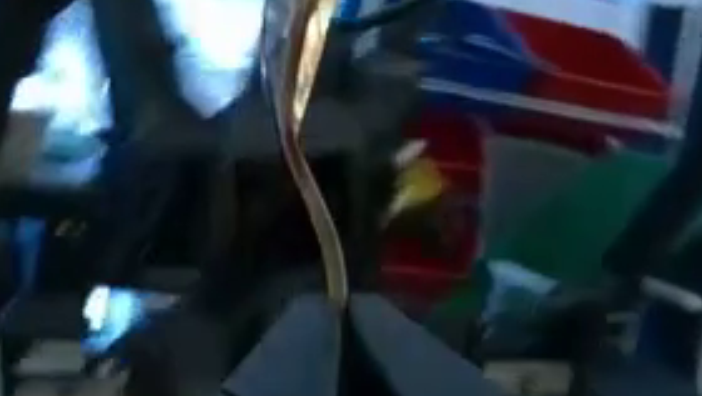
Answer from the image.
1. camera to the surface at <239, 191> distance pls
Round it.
10 in
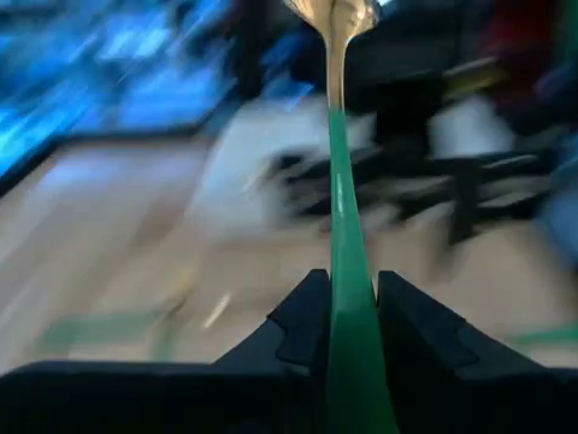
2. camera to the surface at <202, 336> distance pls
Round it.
14 in
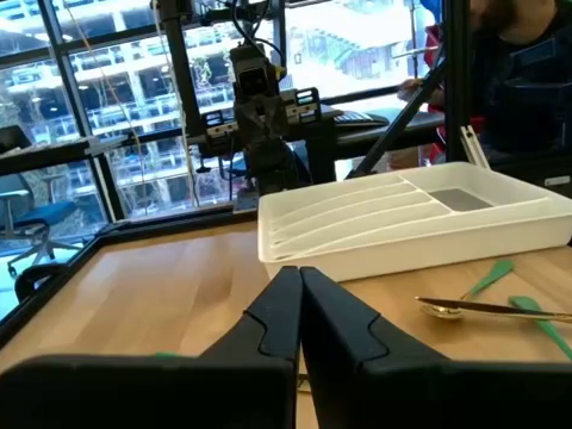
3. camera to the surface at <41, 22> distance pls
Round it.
123 in
